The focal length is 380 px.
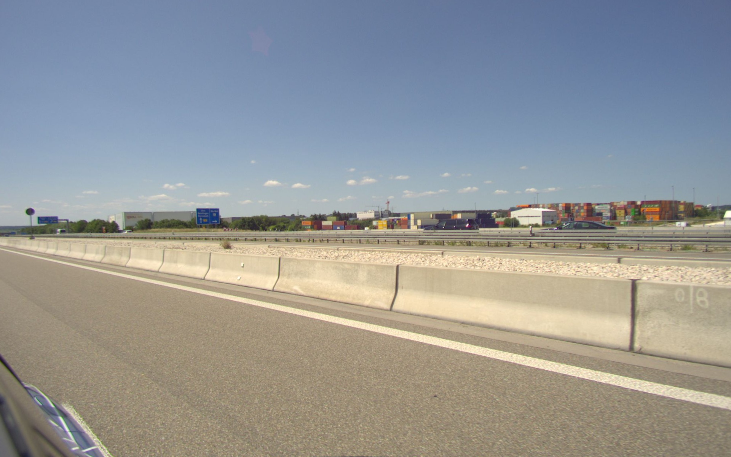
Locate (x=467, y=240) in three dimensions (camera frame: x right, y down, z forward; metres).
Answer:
(7.22, 0.90, 25.56)

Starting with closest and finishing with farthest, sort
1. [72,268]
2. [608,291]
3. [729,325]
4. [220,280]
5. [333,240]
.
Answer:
[729,325] < [608,291] < [220,280] < [72,268] < [333,240]

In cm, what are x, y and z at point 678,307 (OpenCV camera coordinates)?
(359, 88, 428)

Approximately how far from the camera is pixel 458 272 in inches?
239

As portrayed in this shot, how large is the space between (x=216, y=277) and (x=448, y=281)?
289 inches

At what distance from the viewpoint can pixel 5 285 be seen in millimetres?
11136

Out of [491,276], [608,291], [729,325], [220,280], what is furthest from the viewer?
[220,280]

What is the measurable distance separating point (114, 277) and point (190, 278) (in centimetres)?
303

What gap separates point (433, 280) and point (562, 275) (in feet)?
6.49

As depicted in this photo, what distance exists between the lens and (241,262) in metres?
10.2

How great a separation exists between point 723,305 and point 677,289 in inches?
15.3

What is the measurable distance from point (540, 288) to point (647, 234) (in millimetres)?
18581

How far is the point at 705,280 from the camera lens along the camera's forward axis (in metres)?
4.60

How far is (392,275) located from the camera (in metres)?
6.90

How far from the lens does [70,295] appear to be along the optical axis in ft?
29.8

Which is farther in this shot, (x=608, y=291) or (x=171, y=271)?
(x=171, y=271)

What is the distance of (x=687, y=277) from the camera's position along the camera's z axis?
191 inches

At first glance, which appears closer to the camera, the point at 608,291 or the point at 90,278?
the point at 608,291

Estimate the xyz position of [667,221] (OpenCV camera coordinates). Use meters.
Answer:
(23.53, -0.47, 29.07)

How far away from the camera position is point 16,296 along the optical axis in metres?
9.07

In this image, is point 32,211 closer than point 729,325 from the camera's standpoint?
No

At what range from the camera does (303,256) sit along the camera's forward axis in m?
10.00

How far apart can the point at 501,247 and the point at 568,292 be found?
796 inches
